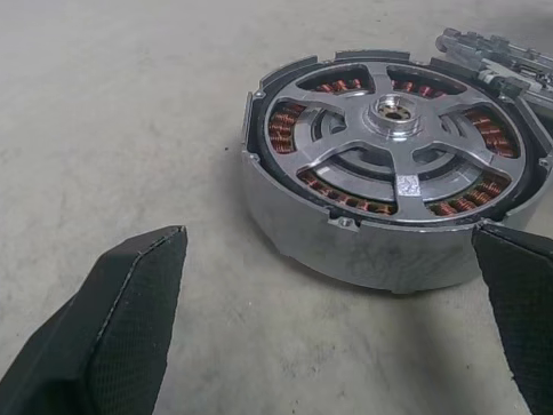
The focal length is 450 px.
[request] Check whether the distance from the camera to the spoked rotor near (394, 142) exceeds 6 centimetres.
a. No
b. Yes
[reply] b
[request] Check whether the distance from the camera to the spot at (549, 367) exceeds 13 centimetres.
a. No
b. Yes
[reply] a
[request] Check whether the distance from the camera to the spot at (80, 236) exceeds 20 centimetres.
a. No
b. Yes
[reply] a
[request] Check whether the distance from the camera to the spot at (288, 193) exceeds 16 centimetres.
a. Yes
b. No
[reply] b
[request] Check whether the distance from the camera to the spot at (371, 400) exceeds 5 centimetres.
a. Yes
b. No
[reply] a
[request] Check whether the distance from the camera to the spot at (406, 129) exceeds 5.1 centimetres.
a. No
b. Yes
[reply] b
